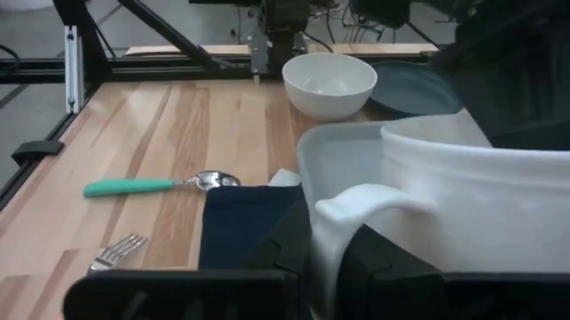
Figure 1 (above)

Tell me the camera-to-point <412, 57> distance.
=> 65.1 cm
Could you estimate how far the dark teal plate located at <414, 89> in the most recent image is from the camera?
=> 55.9 cm
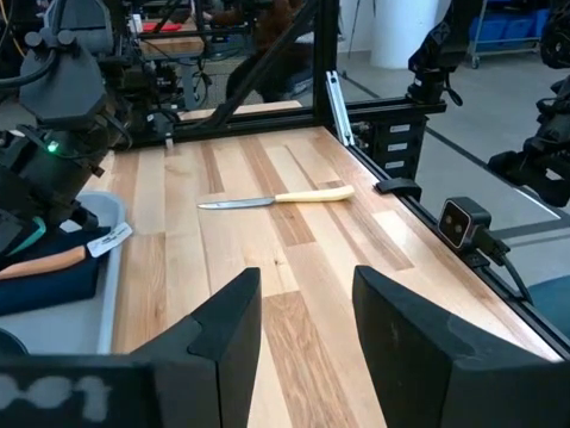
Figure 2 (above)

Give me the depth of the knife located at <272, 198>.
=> 54.2 cm
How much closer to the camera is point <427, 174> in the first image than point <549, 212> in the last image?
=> 198.2 cm
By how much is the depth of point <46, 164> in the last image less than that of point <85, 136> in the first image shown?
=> 10.5 cm
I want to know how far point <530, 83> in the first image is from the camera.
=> 11.4 cm
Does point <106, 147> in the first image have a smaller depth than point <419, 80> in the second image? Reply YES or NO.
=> YES
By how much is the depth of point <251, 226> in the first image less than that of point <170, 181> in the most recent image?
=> 28.0 cm
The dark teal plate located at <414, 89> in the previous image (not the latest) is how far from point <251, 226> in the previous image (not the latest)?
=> 42.8 cm
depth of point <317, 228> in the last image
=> 49.2 cm
